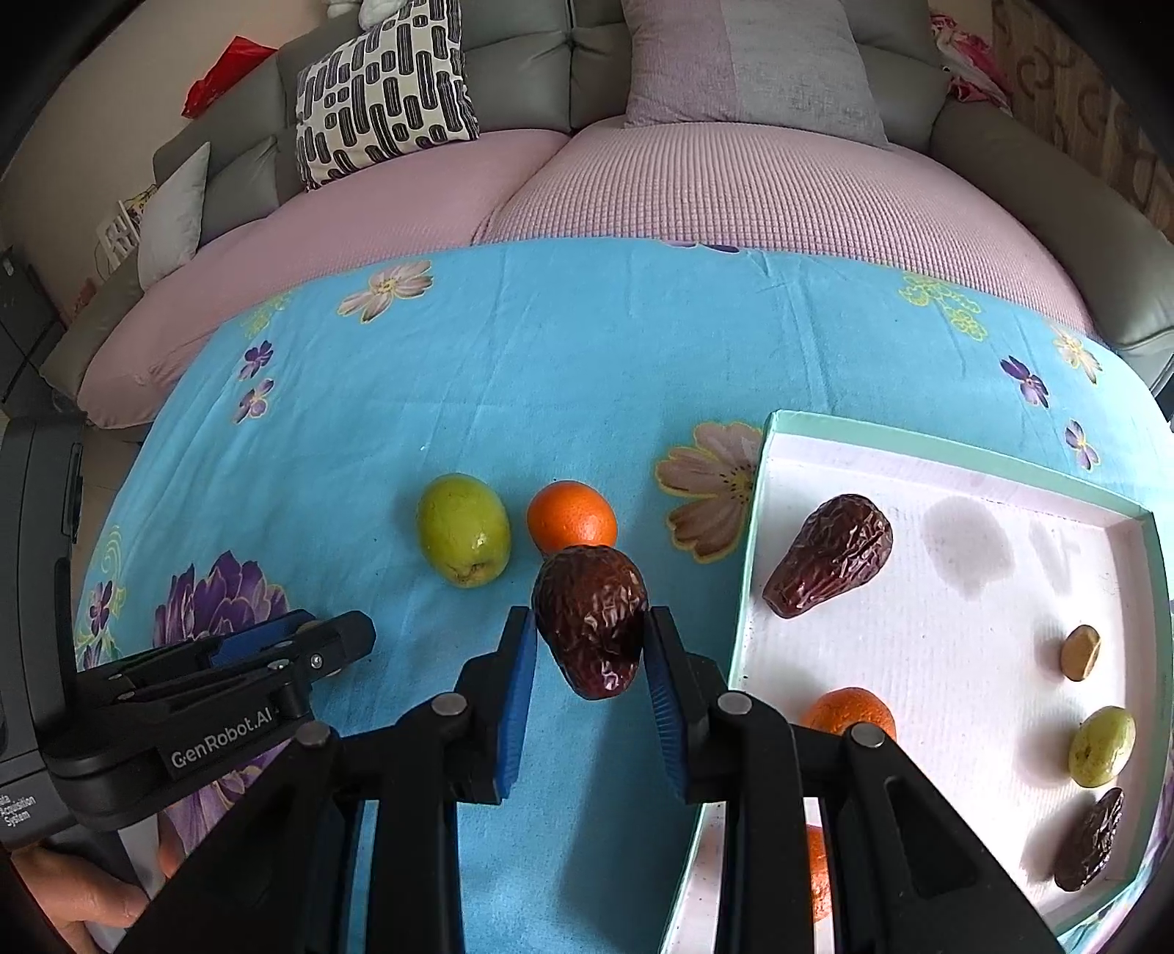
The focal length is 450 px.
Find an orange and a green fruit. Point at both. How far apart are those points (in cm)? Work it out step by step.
Orange: at (573, 517), depth ~ 16.6 cm
Green fruit: at (464, 529), depth ~ 16.8 cm
Gap in the image plane ~ 4.2 cm
Depth gap = 16.8 - 16.6 = 0.2 cm
Total distance = sqrt(gap in the image plane**2 + depth gap**2) = sqrt(4.2**2 + 0.2**2) = 4.2 cm
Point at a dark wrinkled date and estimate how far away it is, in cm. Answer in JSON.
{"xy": [591, 630], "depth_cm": 11.5}
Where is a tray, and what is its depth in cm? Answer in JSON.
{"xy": [954, 458], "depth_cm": 15.4}
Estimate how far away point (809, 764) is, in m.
0.066
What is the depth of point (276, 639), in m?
0.157
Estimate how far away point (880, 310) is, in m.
0.234
